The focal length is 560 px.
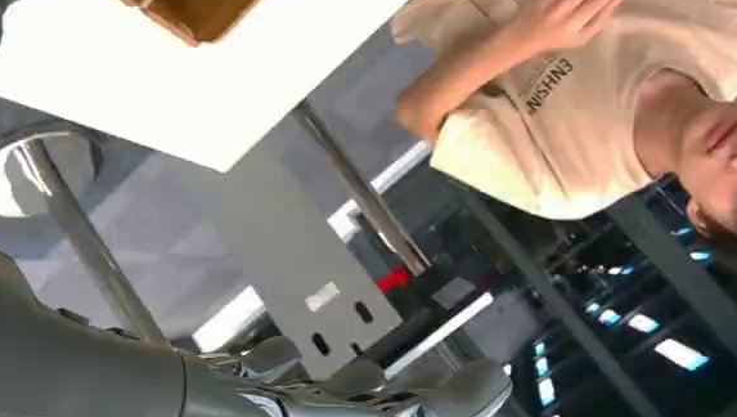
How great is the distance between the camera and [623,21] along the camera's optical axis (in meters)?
0.773

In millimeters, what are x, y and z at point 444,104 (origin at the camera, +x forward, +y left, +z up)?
(784, -104, 143)

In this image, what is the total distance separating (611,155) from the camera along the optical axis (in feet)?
2.565

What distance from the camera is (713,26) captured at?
2.561ft

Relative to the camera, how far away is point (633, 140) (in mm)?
772

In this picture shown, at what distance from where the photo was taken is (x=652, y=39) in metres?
0.770

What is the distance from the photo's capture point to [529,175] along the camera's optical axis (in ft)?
2.632

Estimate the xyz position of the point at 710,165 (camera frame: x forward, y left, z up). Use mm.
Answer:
(680, -413, 52)

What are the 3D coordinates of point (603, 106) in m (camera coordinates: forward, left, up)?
(0.778, -0.323, 0.140)

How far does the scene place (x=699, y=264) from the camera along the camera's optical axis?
2.957 metres

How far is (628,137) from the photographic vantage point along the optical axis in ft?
2.532

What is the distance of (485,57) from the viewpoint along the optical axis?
75.5 centimetres
